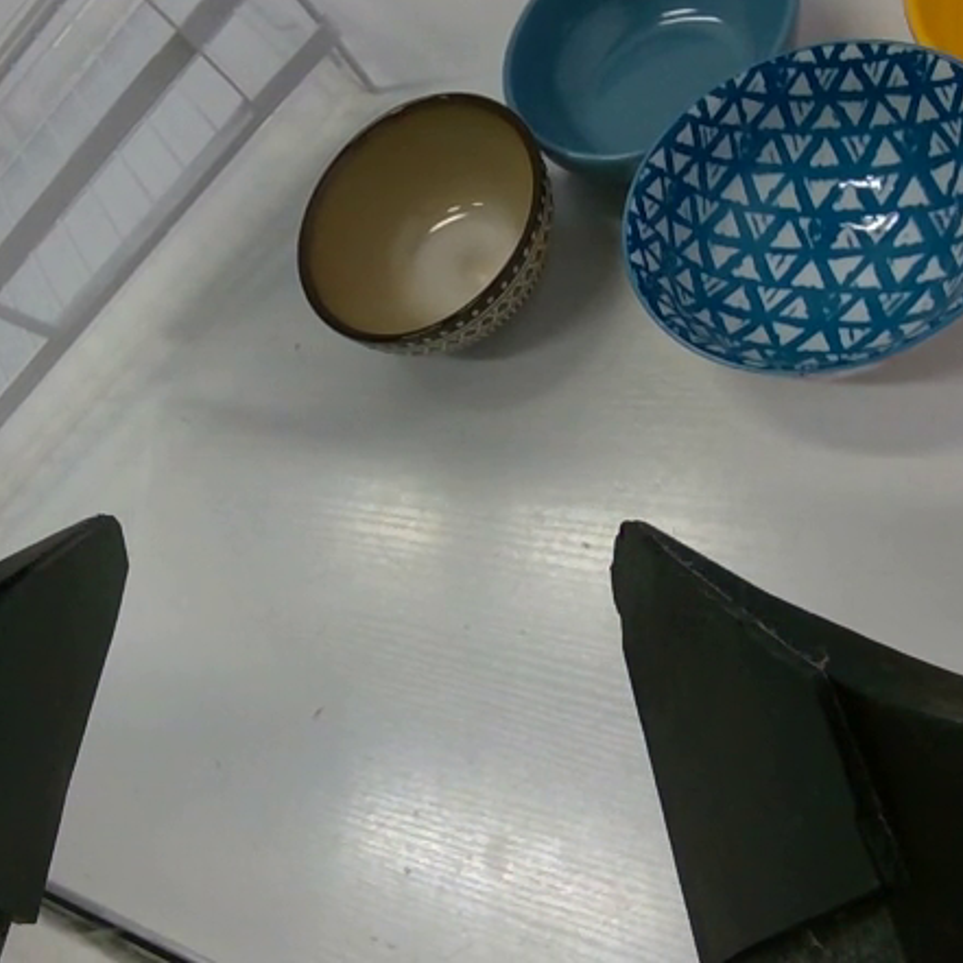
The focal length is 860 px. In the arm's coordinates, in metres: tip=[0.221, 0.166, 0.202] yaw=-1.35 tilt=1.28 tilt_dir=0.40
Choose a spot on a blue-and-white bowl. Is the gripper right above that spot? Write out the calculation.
Blue-and-white bowl: pixel (835, 204)
Going straight down, the gripper lands at: (669, 651)
Error right in the picture ~ 0.080 m
Error up in the picture ~ 0.153 m
Picture right, in the arm's axes = (cos(yaw), sin(yaw)) = (cos(-1.35), sin(-1.35)) = (0.219, -0.976)
Picture up, in the arm's axes = (-sin(yaw), cos(yaw)) = (0.976, 0.219)
Move = error right * picture right + error up * picture up = 0.080 * (0.219, -0.976) + 0.153 * (0.976, 0.219) = (0.167, -0.045) m
Target = tip + move = (0.221, 0.166) + (0.167, -0.045) = (0.388, 0.121) m
Distance to move = sqrt(0.167**2 + (-0.045)**2) = 0.173 m
Lined up (within 0.02 m)? 0.173 >= 0.02, so no
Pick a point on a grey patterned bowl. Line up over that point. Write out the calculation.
Grey patterned bowl: pixel (426, 226)
Going straight down, the gripper lands at: (669, 651)
Error right in the picture ~ -0.084 m
Error up in the picture ~ 0.195 m
Picture right, in the arm's axes = (cos(yaw), sin(yaw)) = (cos(-1.35), sin(-1.35)) = (0.219, -0.976)
Picture up, in the arm's axes = (-sin(yaw), cos(yaw)) = (0.976, 0.219)
Move = error right * picture right + error up * picture up = -0.084 * (0.219, -0.976) + 0.195 * (0.976, 0.219) = (0.172, 0.125) m
Target = tip + move = (0.221, 0.166) + (0.172, 0.125) = (0.393, 0.291) m
Distance to move = sqrt(0.172**2 + 0.125**2) = 0.213 m
Already lined up (within 0.02 m)? 0.213 >= 0.02, so no
